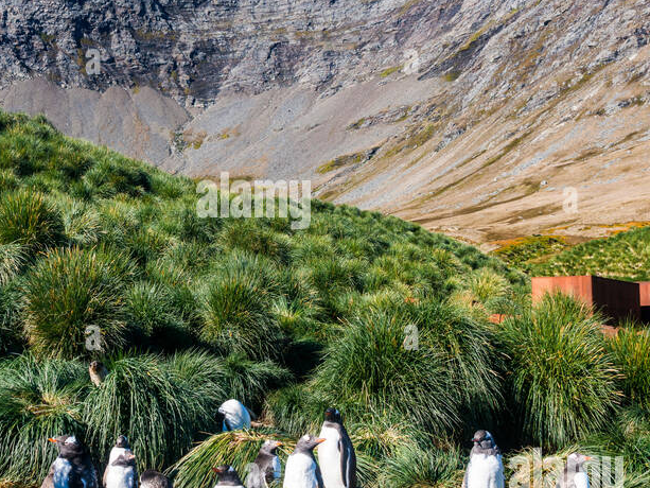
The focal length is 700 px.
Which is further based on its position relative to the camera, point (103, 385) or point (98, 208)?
point (98, 208)

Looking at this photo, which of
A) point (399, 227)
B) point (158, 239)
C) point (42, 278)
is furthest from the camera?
point (399, 227)

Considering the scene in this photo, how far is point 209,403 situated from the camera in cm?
810

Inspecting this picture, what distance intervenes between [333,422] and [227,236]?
7.52 meters

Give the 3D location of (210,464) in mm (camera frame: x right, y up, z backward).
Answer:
(-1171, -2228, -6963)

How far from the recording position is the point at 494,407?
9467mm

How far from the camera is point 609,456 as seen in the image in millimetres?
8076

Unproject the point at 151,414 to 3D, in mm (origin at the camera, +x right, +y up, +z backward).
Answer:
(-1871, -1824, -7305)

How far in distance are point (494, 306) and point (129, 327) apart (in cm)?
678

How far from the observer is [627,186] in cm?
7858

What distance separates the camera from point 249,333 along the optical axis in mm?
9711

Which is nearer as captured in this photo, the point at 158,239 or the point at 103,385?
the point at 103,385

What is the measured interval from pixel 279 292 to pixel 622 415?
5190 mm

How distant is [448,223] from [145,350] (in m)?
67.7

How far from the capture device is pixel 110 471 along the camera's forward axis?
234 inches

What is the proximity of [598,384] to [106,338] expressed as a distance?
21.3 feet

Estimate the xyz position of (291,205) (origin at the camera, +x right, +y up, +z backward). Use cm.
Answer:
(-87, 94, -1707)

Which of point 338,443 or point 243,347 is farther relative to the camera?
point 243,347

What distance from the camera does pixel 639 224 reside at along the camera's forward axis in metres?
60.9

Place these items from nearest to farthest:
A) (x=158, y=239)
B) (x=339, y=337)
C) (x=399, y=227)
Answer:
1. (x=339, y=337)
2. (x=158, y=239)
3. (x=399, y=227)

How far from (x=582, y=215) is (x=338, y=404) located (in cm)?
6466

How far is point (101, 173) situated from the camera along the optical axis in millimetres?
14764

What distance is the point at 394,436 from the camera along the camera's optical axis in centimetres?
821
